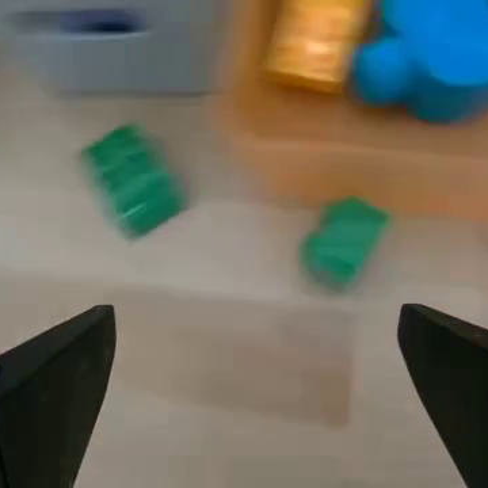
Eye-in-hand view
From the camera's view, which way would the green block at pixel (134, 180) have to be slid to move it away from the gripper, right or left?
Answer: Left.
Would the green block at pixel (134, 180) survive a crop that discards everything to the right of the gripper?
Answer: Yes.
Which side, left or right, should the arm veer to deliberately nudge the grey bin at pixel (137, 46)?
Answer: Left.
